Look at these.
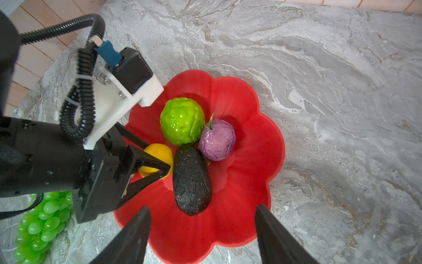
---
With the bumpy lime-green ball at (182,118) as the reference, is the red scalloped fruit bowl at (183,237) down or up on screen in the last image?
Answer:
Down
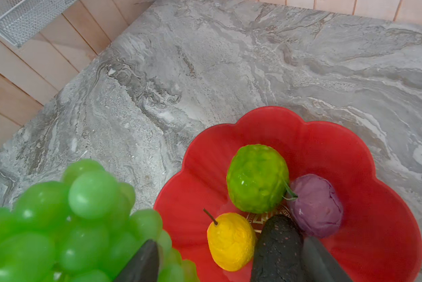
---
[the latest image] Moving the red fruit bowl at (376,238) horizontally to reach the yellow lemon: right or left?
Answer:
Left
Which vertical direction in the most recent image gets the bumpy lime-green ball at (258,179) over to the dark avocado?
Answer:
Down
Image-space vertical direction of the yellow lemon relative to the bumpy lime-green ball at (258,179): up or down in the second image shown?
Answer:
Down
